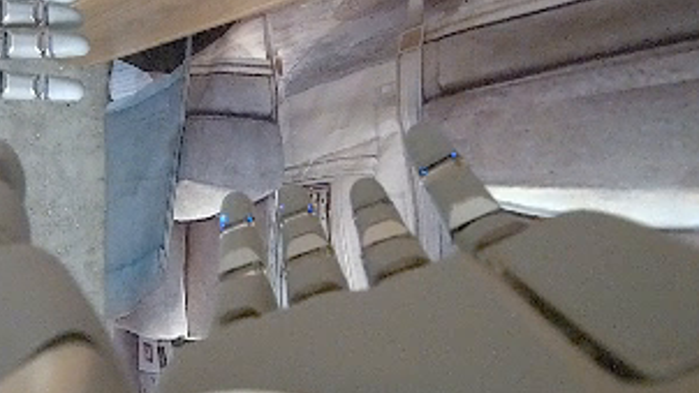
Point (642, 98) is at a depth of 16 in.
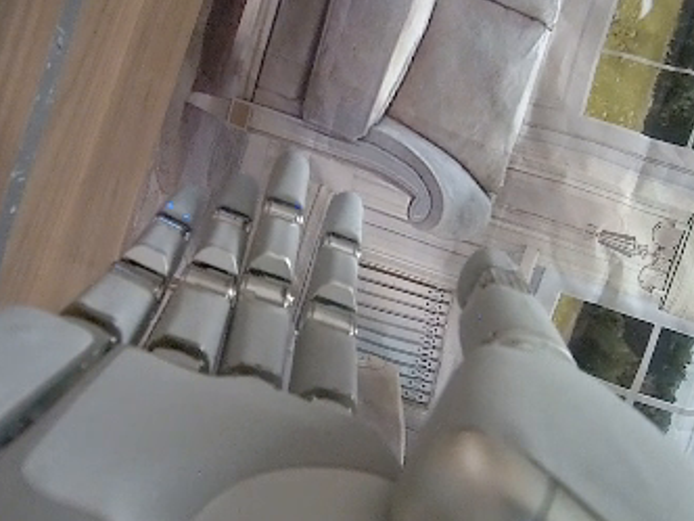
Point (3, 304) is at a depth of 9 in.
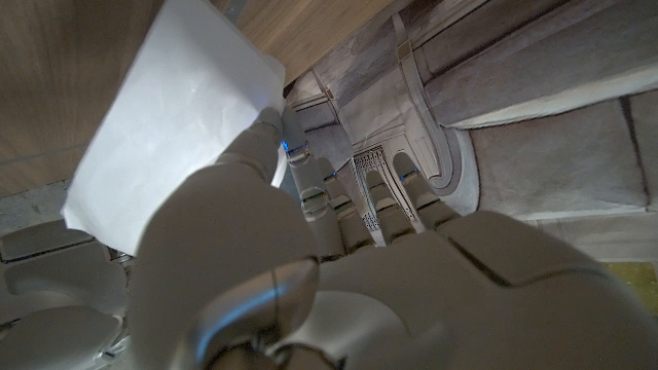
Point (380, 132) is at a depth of 18 in.
